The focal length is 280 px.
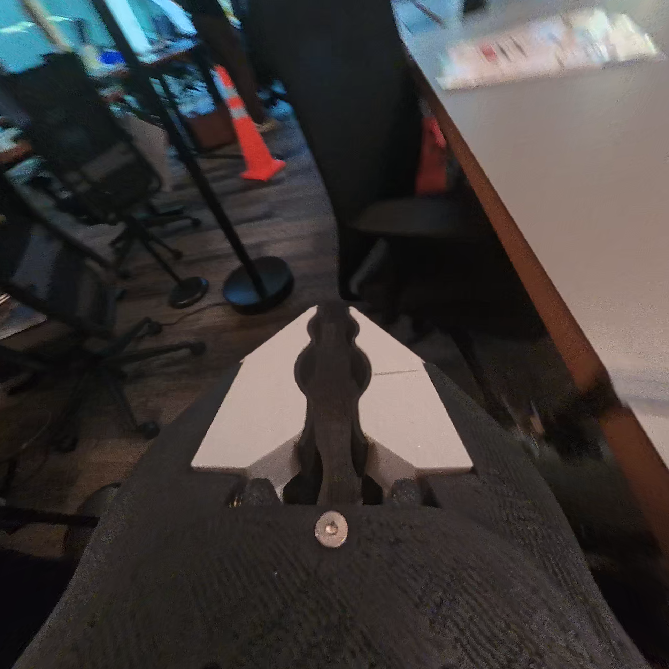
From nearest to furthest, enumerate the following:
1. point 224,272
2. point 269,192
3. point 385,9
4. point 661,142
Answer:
point 661,142
point 385,9
point 224,272
point 269,192

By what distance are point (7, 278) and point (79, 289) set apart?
262mm

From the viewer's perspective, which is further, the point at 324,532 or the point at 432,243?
the point at 432,243

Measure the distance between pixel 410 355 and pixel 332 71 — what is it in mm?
646

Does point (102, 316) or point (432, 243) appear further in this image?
point (102, 316)

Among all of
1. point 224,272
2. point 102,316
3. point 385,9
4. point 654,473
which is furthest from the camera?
point 224,272

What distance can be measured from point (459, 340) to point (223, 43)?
3.55 meters

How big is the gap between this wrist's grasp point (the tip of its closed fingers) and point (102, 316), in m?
1.16

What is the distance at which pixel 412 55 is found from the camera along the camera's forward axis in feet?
2.23

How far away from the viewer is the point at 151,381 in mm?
1312

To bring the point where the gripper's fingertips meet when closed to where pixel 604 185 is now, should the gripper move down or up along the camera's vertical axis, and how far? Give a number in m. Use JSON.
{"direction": "up", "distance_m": 0.126}

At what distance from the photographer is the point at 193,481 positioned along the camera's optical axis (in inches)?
2.43

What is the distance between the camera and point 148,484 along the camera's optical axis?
0.06m

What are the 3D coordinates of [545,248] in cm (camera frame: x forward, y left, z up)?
(23.4, -17.6, 7.2)

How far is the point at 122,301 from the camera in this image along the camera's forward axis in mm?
1771

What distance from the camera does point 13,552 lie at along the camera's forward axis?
422mm

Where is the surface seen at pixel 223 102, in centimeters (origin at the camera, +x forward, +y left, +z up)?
(366.1, 145.2, 302.9)

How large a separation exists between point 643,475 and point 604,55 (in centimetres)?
63.8

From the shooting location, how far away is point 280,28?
429 millimetres

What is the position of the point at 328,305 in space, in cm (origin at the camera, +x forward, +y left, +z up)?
(137.3, 3.2, 14.2)

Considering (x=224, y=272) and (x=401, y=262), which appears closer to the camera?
(x=401, y=262)

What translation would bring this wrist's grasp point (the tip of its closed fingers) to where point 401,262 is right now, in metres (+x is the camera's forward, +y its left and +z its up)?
(0.363, -0.123, 0.119)

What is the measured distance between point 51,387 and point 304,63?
1.85 metres

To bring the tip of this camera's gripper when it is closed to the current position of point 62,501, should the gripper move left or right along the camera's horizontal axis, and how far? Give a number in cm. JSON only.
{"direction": "left", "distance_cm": 101.6}

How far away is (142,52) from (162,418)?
4.25m

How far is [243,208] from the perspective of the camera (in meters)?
2.18

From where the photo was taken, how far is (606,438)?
6.70 inches
